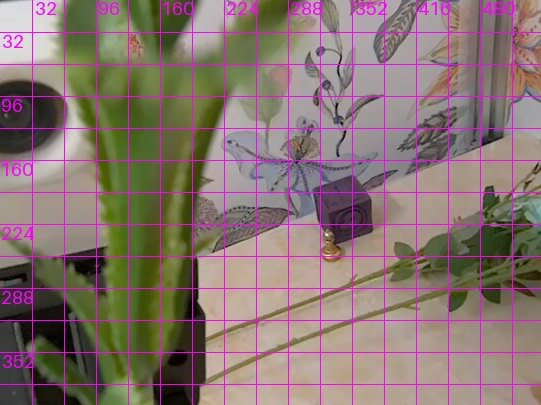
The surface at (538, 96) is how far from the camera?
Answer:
0.814 meters
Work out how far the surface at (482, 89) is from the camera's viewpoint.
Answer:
0.867 meters
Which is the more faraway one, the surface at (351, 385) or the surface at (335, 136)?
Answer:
the surface at (335, 136)
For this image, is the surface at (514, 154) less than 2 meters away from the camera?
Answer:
yes
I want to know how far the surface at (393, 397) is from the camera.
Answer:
0.580 meters
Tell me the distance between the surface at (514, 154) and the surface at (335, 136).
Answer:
0.227 meters
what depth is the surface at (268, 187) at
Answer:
0.847 meters
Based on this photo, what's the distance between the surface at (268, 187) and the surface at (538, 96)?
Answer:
0.355 meters
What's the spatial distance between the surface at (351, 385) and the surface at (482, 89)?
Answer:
0.469 meters
